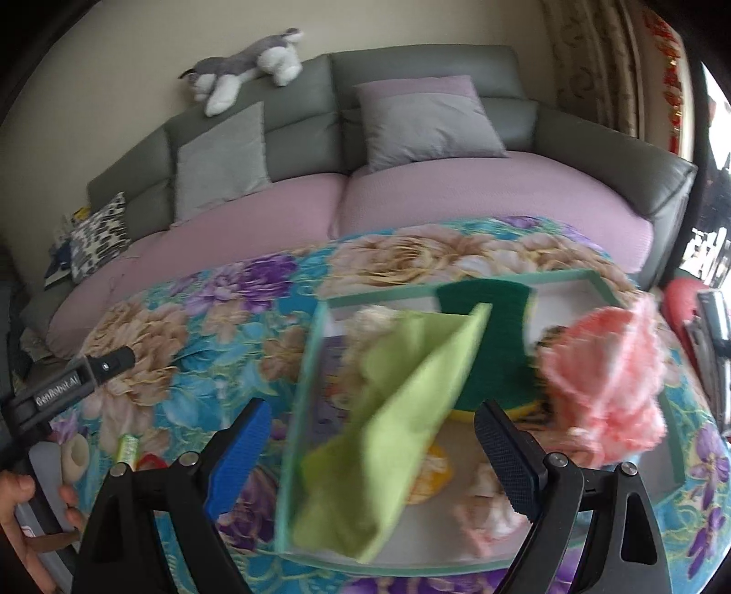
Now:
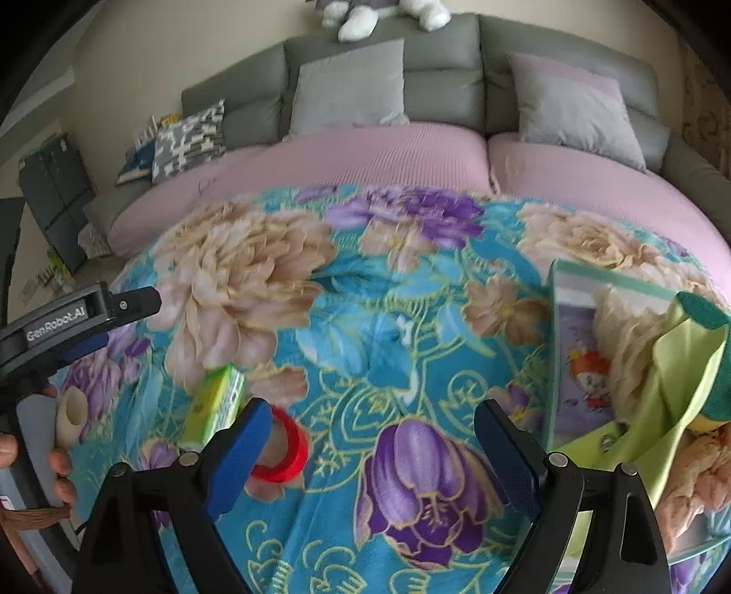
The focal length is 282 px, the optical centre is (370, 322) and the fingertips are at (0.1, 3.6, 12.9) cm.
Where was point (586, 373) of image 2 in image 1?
[341, 394]
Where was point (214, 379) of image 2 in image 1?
[120, 443]
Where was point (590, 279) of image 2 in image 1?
[359, 306]
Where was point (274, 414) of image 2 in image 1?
[153, 459]
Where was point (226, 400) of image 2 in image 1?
[126, 458]
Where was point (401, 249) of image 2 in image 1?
[227, 324]
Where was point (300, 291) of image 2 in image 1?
[165, 373]
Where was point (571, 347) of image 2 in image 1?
[331, 373]
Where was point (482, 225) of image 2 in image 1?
[291, 282]
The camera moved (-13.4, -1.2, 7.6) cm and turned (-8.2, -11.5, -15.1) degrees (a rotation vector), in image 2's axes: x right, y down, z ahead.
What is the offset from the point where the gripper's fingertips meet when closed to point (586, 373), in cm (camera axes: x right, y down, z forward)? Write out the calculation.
Same point in image 1: (341, 394)
Lens distortion: too large to triangulate
Estimated depth ≈ 14.7 cm
Right of the camera ≈ 14.6 cm
Down from the camera ≈ 3.5 cm
Offset = (right, down, depth) - fingertips = (14.6, 3.5, 14.7) - (0.1, 3.6, 12.9) = (14.5, -0.1, 1.8) cm
Between the fingers? no
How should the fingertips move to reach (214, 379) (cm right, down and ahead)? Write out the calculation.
Same point in image 1: (120, 443)
Lens distortion: too large to triangulate
Estimated depth ≈ 18.0 cm
Right of the camera ≈ -11.3 cm
Down from the camera ≈ 4.1 cm
Offset = (right, down, depth) - fingertips = (-11.3, 4.1, 18.0) - (0.1, 3.6, 12.9) = (-11.4, 0.5, 5.1) cm
Between the fingers? no
